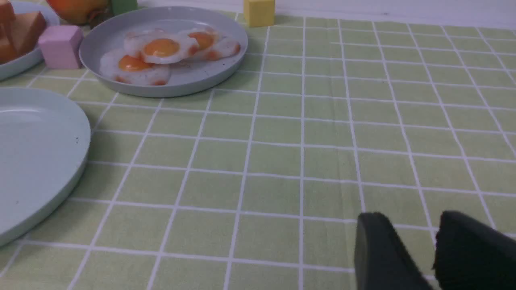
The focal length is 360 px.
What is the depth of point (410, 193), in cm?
29.6
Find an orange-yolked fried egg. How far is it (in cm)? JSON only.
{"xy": [124, 69], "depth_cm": 39.8}
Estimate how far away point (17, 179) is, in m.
0.290
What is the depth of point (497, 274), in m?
0.081
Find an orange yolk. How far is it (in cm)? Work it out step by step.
Location: (162, 47)
Edge pixels: (144, 47), (179, 47)
Apparent size = 179 − 144 = 35 px
Actual size ≈ 3.9 cm
Depth = focal length × actual size ÷ apparent size = 360 × 3.9 ÷ 35 = 40.1 cm
